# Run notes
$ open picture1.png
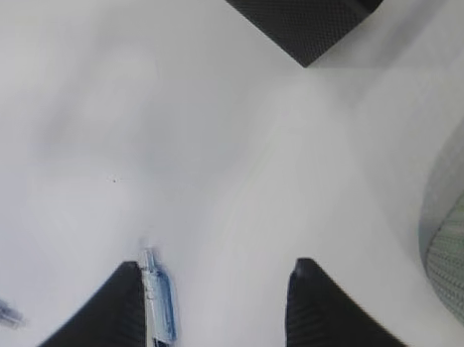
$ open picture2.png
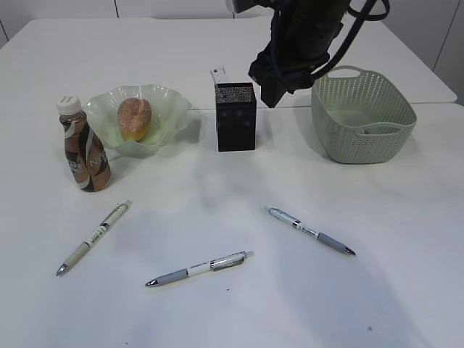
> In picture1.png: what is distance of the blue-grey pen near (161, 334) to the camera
Around 30.6 centimetres
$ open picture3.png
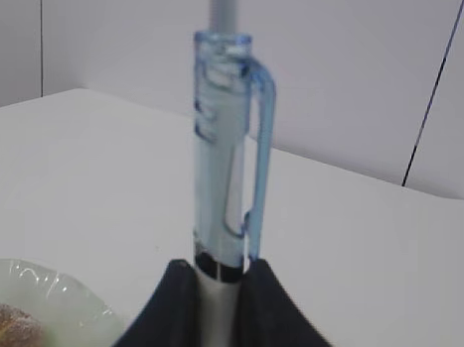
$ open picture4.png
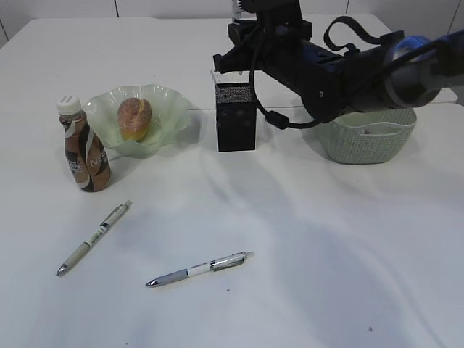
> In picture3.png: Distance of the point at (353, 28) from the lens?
Around 82.6 centimetres
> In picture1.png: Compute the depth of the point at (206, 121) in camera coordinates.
Around 31.3 centimetres
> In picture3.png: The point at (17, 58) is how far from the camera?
Around 115.6 centimetres
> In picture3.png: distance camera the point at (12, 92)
Around 120.4 centimetres
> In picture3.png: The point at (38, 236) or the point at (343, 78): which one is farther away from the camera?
The point at (343, 78)
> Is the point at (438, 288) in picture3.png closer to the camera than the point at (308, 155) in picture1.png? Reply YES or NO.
NO
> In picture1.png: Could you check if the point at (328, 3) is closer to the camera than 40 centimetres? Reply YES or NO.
YES
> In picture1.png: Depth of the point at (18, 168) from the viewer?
Around 30.0 centimetres
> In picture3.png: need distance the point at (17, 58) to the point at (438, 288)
Around 103.4 centimetres
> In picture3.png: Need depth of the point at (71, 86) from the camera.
Around 111.9 centimetres
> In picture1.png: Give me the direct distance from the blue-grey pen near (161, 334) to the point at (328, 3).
Around 21.6 centimetres
